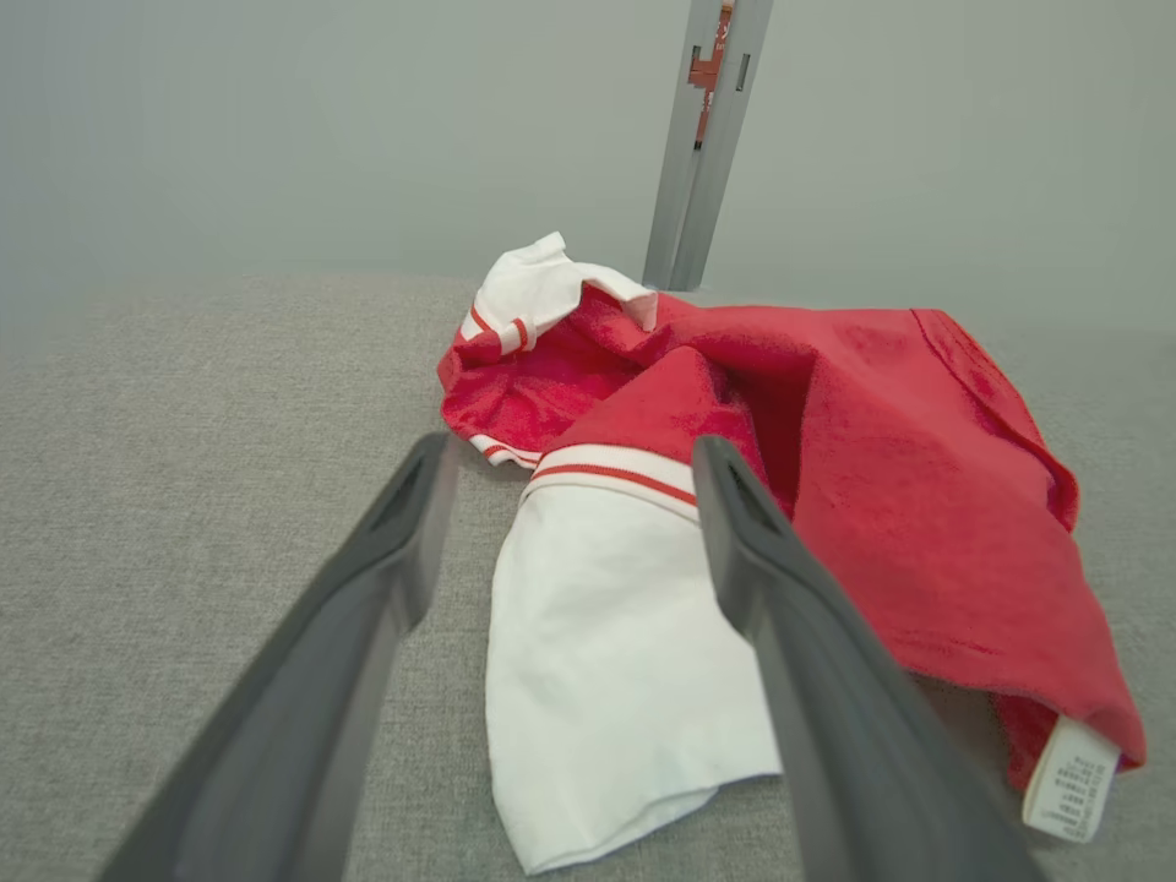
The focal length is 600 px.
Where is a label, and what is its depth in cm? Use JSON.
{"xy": [1071, 785], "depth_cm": 15.5}
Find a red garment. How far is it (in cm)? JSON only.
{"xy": [864, 406], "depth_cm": 18.7}
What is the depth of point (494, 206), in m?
0.682
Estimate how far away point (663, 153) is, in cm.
65.9
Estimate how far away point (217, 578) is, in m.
0.204
